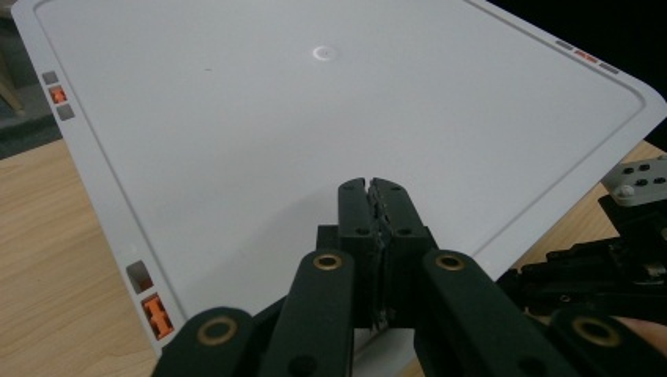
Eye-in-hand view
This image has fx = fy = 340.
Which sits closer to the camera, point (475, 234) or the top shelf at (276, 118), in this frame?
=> Point (475, 234).
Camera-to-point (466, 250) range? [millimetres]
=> ~112 millimeters.
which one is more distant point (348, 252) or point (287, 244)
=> Point (287, 244).
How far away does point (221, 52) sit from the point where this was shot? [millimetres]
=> ~168 millimeters.
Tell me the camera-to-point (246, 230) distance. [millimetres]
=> ~110 millimeters.
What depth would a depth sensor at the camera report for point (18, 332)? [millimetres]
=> ~238 millimeters.
